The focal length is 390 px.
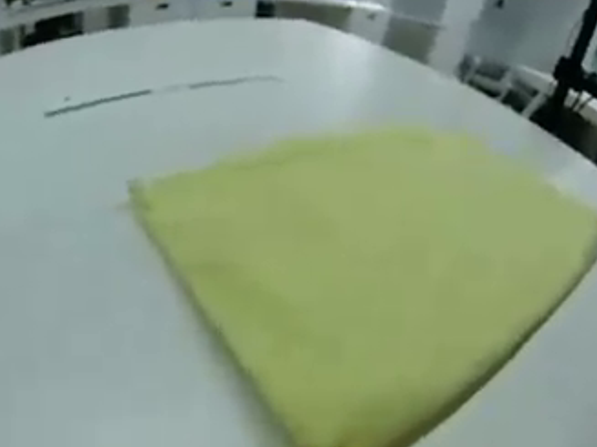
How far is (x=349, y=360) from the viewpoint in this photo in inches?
6.29

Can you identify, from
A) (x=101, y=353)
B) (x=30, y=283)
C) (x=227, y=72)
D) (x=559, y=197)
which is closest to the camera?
(x=101, y=353)

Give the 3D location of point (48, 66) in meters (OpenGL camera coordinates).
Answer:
(-0.429, 0.292, -0.531)

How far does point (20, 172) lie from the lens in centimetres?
25.9

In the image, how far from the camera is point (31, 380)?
0.423 feet

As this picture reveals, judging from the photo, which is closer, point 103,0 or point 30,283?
point 30,283

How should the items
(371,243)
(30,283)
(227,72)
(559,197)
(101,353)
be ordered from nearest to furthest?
(101,353)
(30,283)
(371,243)
(559,197)
(227,72)

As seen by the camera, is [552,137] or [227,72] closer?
[227,72]

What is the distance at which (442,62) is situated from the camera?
3716 mm

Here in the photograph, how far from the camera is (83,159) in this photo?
0.28m

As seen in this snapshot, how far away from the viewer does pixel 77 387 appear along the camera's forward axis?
13.2cm

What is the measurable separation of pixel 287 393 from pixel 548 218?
0.966 feet

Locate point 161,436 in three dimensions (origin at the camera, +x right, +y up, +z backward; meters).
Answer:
(-0.053, -0.077, -0.123)

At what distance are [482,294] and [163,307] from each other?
176 mm

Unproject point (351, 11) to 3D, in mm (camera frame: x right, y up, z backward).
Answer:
(368, 1644, -2647)

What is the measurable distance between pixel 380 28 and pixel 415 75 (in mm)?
2660

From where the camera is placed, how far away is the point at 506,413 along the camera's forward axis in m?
0.15

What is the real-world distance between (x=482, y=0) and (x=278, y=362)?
4.71 m

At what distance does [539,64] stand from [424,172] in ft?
14.84

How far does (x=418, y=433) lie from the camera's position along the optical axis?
5.34 inches

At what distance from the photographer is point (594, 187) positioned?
43.1 centimetres

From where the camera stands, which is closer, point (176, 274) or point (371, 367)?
point (371, 367)
